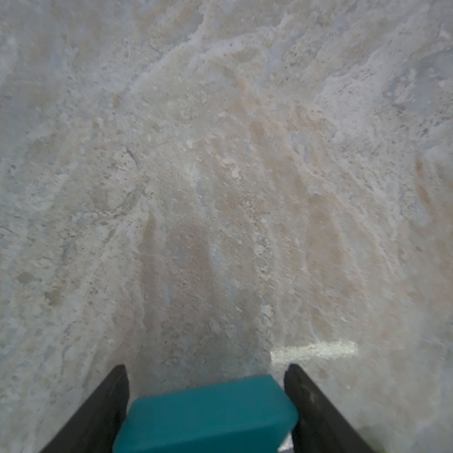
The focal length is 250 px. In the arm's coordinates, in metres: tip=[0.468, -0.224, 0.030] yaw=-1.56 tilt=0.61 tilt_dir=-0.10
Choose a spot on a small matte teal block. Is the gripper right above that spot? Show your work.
Small matte teal block: at (208, 412)
Going straight down, the gripper lands at: (205, 361)
Gap right in the picture ≈ 0.000 m
Gap up in the picture ≈ -0.008 m
Picture right, in the arm's axes = (cos(yaw), sin(yaw)) = (cos(-1.56), sin(-1.56)) = (0.011, -1.000)
Picture up, in the arm's axes = (-sin(yaw), cos(yaw)) = (1.000, 0.011)
Move = gap right × picture right + gap up × picture up = 0.000 × (0.011, -1.000) + (-0.008) × (1.000, 0.011) = (-0.008, 0.000) m
Target = tip + move = (0.468, -0.224) + (-0.008, 0.000) = (0.460, -0.224) m
Distance to move = √((-0.008)² + 0.000²) = 0.008 m
Lined up (within 0.02 m)? 0.008 < 0.02, so yes
